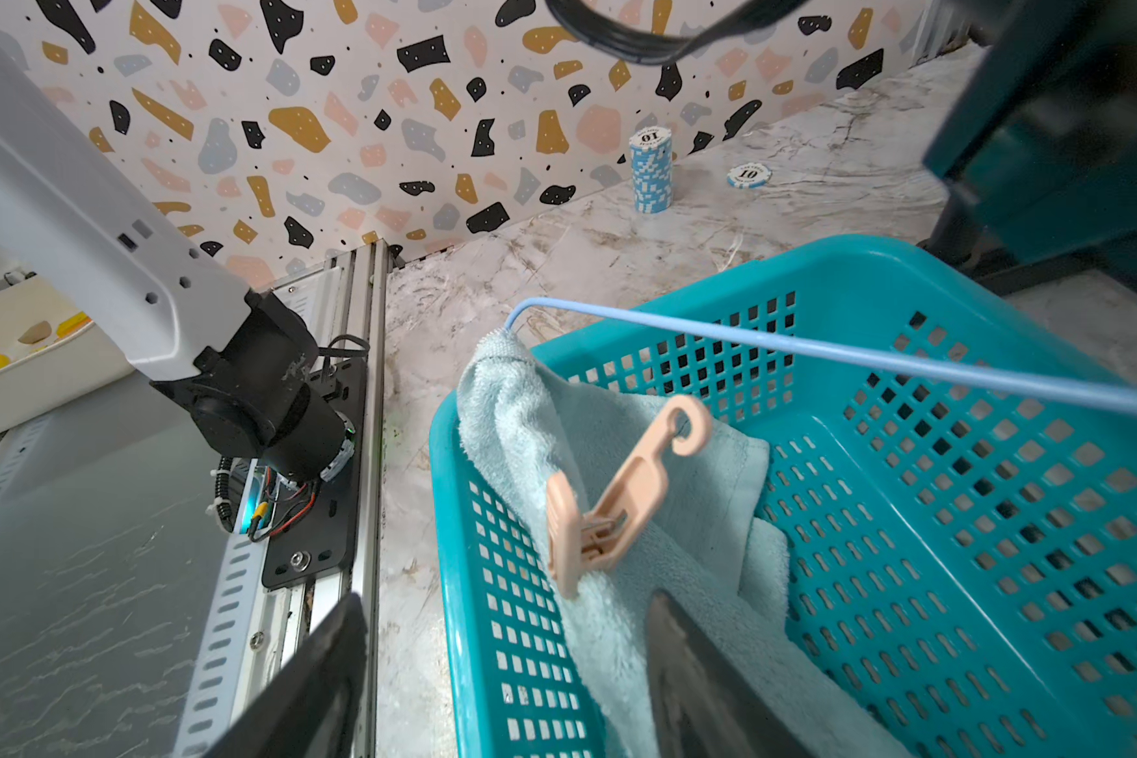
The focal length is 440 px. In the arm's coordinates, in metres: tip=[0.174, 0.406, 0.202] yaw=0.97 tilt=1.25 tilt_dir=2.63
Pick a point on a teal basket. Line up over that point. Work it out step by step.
Teal basket: at (950, 502)
Where the gripper would land: (600, 731)
Error right in the picture ≈ 0.185 m
Error up in the picture ≈ 0.075 m
Picture right, in the arm's axes = (cos(yaw), sin(yaw)) = (cos(0.97), sin(0.97)) = (0.565, 0.825)
Picture up, in the arm's axes = (-sin(yaw), cos(yaw)) = (-0.825, 0.565)
Move = error right × picture right + error up × picture up = 0.185 × (0.565, 0.825) + 0.075 × (-0.825, 0.565) = (0.043, 0.195) m
Goal = tip + move = (0.174, 0.406) + (0.043, 0.195) = (0.217, 0.601) m
Length of the move = √(0.043² + 0.195²) = 0.200 m
Lined up before the move (within 0.02 m)? 0.200 ≥ 0.02, so no
